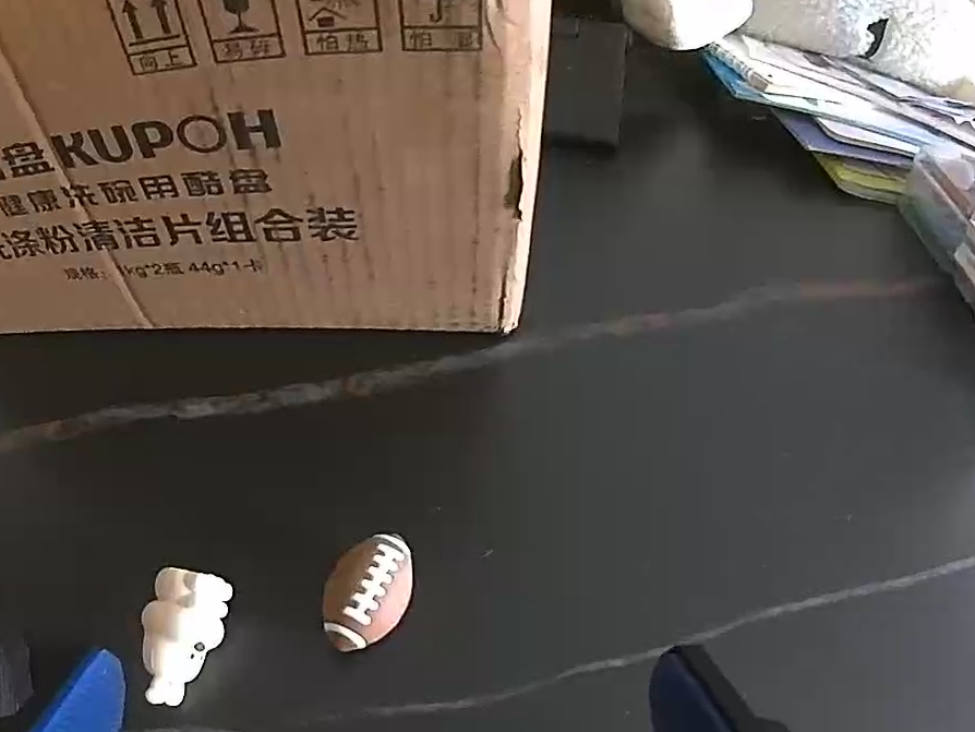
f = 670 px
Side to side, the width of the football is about 0.02 m.
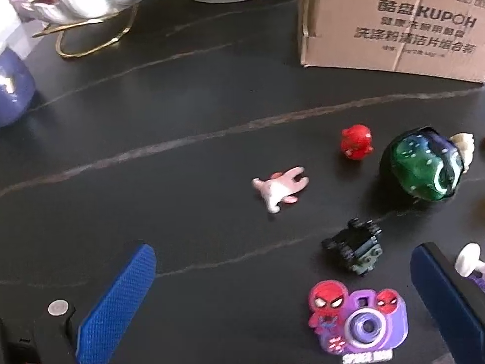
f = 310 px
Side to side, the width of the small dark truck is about 0.03 m.
